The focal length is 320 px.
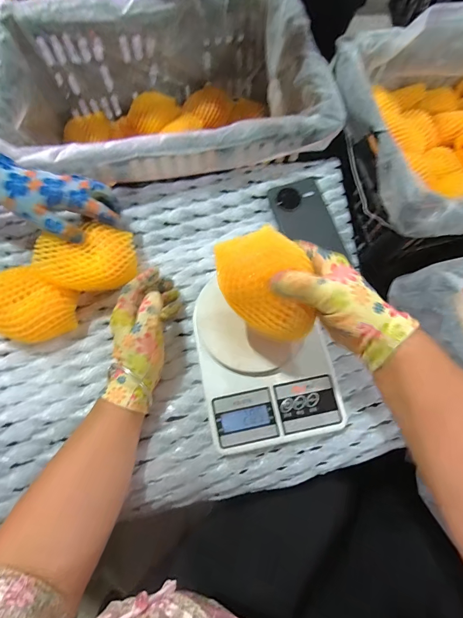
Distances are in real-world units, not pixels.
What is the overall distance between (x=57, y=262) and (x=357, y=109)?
0.48m

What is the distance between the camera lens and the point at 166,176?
500mm

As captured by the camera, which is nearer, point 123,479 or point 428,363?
point 428,363

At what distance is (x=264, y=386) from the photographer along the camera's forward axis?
1.211 ft

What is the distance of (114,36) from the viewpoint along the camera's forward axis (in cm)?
56.1

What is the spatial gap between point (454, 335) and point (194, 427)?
31.2 centimetres

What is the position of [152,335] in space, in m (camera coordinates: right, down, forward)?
(-0.085, 0.028, 0.340)

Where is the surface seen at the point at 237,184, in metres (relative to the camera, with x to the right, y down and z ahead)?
(0.009, -0.189, 0.485)

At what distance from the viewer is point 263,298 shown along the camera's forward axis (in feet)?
0.93

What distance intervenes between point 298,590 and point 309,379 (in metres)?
0.25

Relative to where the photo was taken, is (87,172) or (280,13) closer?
(87,172)

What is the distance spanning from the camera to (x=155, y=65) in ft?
2.06

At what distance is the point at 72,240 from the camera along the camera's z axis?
1.261ft

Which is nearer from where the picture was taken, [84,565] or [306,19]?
[84,565]

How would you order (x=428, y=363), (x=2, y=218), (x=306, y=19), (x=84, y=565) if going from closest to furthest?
(x=428, y=363) → (x=84, y=565) → (x=2, y=218) → (x=306, y=19)

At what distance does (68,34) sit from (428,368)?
2.482 feet

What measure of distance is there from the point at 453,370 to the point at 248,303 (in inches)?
6.49

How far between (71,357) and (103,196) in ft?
0.68

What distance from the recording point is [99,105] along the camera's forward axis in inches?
27.11

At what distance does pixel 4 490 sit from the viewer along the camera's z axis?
0.35m

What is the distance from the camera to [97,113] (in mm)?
696

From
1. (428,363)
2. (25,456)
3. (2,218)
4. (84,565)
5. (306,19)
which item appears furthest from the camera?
(306,19)

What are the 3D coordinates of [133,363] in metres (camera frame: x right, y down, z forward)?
(-0.105, 0.058, 0.338)
